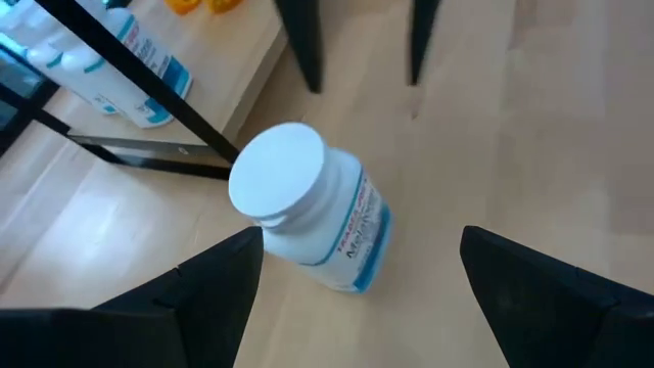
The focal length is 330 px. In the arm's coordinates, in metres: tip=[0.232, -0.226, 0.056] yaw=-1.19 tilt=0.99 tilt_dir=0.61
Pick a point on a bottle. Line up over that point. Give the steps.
Bottle: at (311, 209)
Going straight down, the gripper lands at: (395, 299)
Offset right in the image ≈ -0.014 m
Offset up in the image ≈ 0.011 m
Image right, in the arm's axes = (cos(yaw), sin(yaw)) = (cos(-1.19), sin(-1.19)) = (0.372, -0.928)
Image up, in the arm's axes = (-sin(yaw), cos(yaw)) = (0.928, 0.372)
Move = offset right × image right + offset up × image up = -0.014 × (0.372, -0.928) + 0.011 × (0.928, 0.372) = (0.005, 0.017) m
Target = tip + move = (0.232, -0.226) + (0.005, 0.017) = (0.237, -0.209) m
Length of the move = √(0.005² + 0.017²) = 0.018 m
Lined up to begin with (within 0.02 m)? 0.018 < 0.02, so yes
